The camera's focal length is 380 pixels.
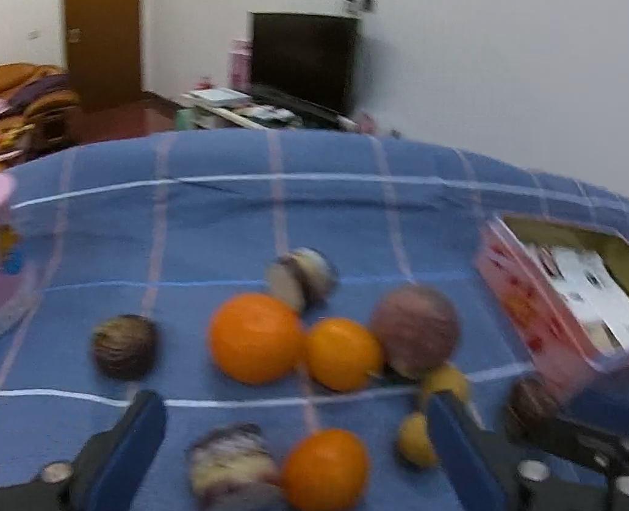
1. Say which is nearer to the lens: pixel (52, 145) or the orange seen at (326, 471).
orange seen at (326, 471)
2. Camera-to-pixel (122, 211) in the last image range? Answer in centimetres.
26
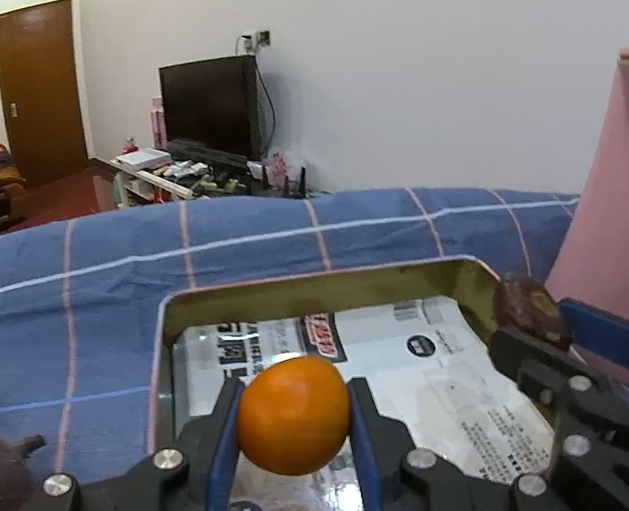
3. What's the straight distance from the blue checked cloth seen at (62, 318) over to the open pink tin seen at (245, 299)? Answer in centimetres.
13
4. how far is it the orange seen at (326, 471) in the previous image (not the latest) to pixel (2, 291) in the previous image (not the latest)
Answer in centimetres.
22
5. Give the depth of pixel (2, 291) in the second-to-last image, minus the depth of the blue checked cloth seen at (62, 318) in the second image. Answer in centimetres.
-3
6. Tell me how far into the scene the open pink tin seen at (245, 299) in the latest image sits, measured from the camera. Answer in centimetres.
21
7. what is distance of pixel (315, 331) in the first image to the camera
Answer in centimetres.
18
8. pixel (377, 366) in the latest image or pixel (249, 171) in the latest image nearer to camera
pixel (377, 366) in the latest image
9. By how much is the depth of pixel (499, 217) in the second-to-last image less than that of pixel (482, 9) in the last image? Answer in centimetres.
53
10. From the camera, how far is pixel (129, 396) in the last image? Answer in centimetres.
18
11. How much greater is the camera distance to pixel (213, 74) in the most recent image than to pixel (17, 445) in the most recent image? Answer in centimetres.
134
